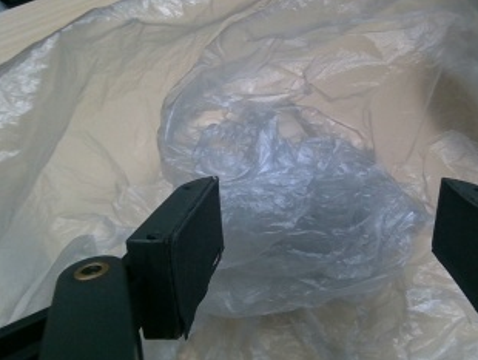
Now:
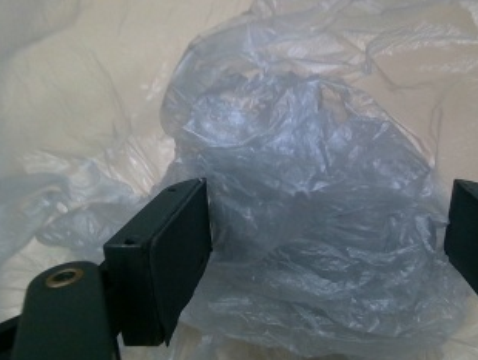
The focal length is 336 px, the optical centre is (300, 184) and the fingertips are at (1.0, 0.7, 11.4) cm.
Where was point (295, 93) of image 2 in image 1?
[265, 133]
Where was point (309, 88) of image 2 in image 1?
[272, 126]
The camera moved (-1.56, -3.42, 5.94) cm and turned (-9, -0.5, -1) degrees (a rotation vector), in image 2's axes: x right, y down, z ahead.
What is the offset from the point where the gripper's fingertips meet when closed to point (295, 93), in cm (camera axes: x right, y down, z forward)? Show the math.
Same point in image 1: (265, 133)
Lens distortion: small
With the camera's turn undone = (265, 133) rotated by (9, 0.5, 1) degrees = (268, 77)
Shift in x = 268 - 295 = -27 px
Pixels from centre = 268 - 300 = -32 px
Depth = (focal length · move right - pixels from centre · move ahead) / shift = (336 · (-1.56) - (-32) · 5.94) / (-27) = (-524.16 - (-190.08)) / (-27) = -334.08 / (-27) = 12.4 cm
Right of the camera = (x - centre x) · depth / focal length = (295 - 300) · 12.4 / 336 = -0.2 cm
Down from the camera = (y - centre y) · depth / focal length = (93 - 184) · 12.4 / 336 = -3.4 cm
Offset = (right, down, depth) - fingertips = (-0.2, -3.4, 12.4) - (1.0, 0.7, 11.4) = (-1.2, -4.1, 1.0) cm
Would closing now pinch that exact spot? no
